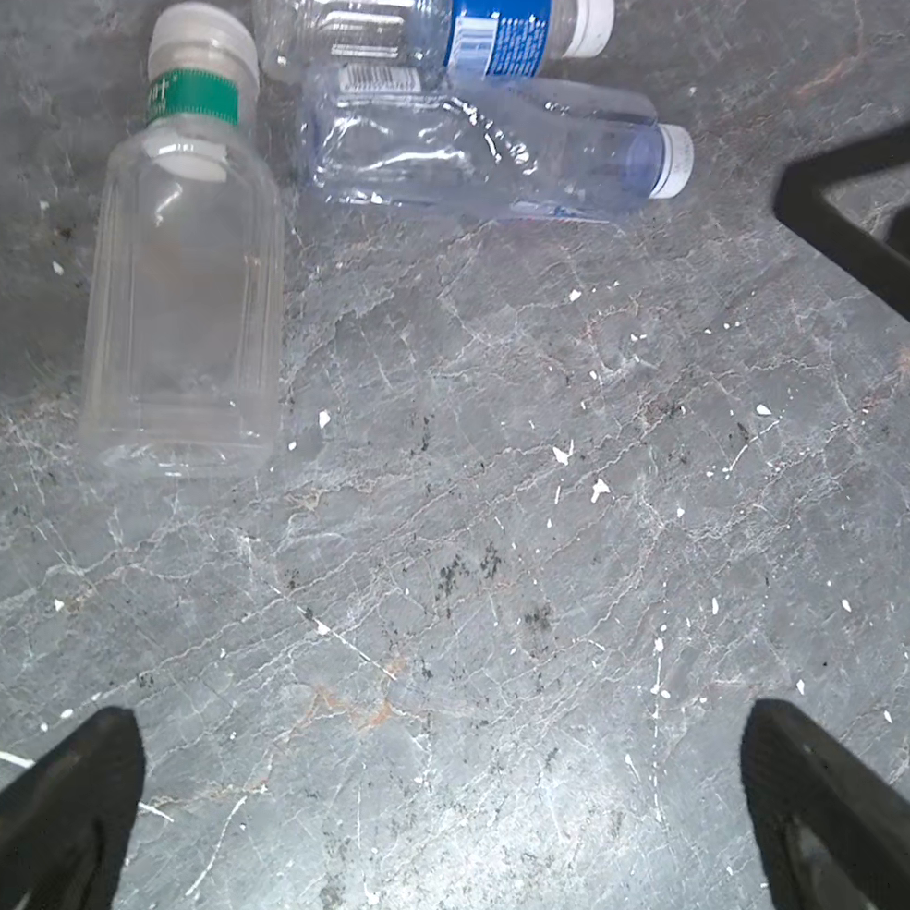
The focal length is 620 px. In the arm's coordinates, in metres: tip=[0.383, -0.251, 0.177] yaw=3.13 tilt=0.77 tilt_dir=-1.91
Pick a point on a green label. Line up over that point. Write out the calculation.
Green label: at (184, 92)
Spot straight below the gripper: (314, 638)
Offset right in the image ≈ -0.061 m
Offset up in the image ≈ 0.179 m
Image right, in the arm's axes = (cos(yaw), sin(yaw)) = (cos(3.13), sin(3.13)) = (-1.000, 0.012)
Image up, in the arm's axes = (-sin(yaw), cos(yaw)) = (-0.012, -1.000)
Move = offset right * image right + offset up * image up = -0.061 * (-1.000, 0.012) + 0.179 * (-0.012, -1.000) = (0.059, -0.180) m
Target = tip + move = (0.383, -0.251) + (0.059, -0.180) = (0.442, -0.431) m
Distance to move = sqrt(0.059^2 + (-0.180)^2) = 0.189 m
Already lined up (within 0.02 m)? 0.189 >= 0.02, so no
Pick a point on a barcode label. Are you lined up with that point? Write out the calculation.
Barcode label: at (363, 78)
Spot straight below the gripper: (314, 638)
Offset right in the image ≈ 0.002 m
Offset up in the image ≈ 0.192 m
Image right, in the arm's axes = (cos(yaw), sin(yaw)) = (cos(3.13), sin(3.13)) = (-1.000, 0.012)
Image up, in the arm's axes = (-sin(yaw), cos(yaw)) = (-0.012, -1.000)
Move = offset right * image right + offset up * image up = 0.002 * (-1.000, 0.012) + 0.192 * (-0.012, -1.000) = (-0.004, -0.192) m
Target = tip + move = (0.383, -0.251) + (-0.004, -0.192) = (0.379, -0.443) m
Distance to move = sqrt((-0.004)^2 + (-0.192)^2) = 0.192 m
Lined up (within 0.02 m)? 0.192 >= 0.02, so no
